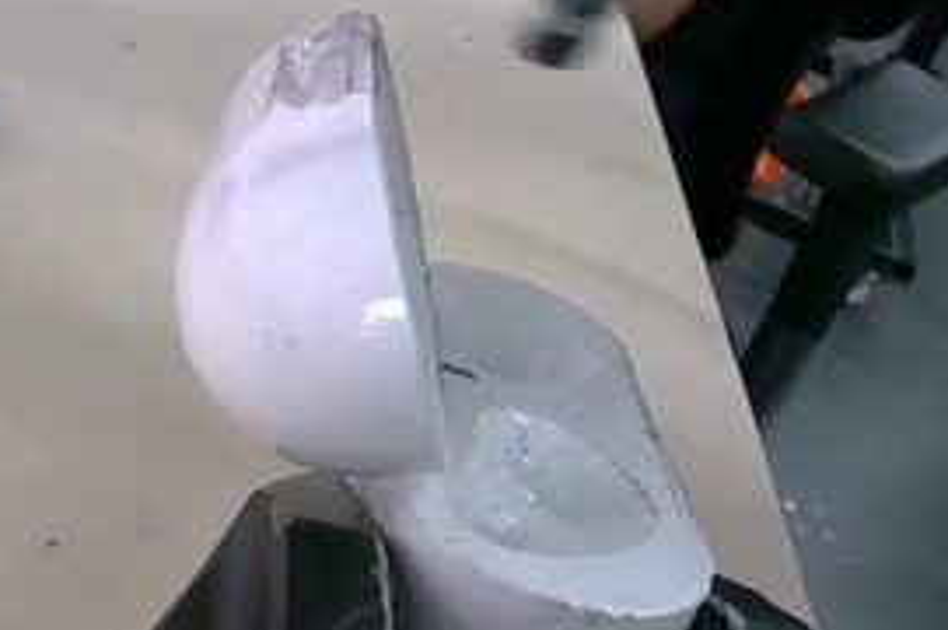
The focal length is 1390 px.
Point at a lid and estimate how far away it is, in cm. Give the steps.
Pixel: (302, 274)
Edge pixels: (178, 270), (421, 237)
Size in pixels = √((421 - 178)² + (270 - 237)²) = 245 px
Physical size ≈ 1.3 cm
Distance from the camera = focal length · physical size / size in pixels = 1390 · 1.3 / 245 = 7.4 cm
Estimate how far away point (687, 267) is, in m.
0.321
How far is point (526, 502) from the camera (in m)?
0.078
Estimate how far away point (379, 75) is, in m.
0.079
